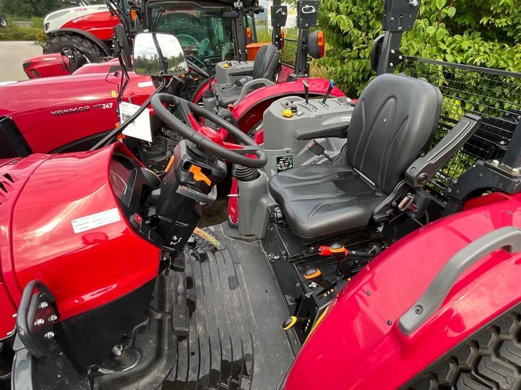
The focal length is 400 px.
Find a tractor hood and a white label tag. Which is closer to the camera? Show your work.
Tractor hood: at (57, 106), depth ≈ 235.1 cm
White label tag: at (95, 220), depth ≈ 109.3 cm
Compare the depths: 109.3 < 235.1
Answer: white label tag
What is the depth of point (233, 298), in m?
1.537
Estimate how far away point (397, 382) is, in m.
0.861
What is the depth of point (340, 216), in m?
1.418
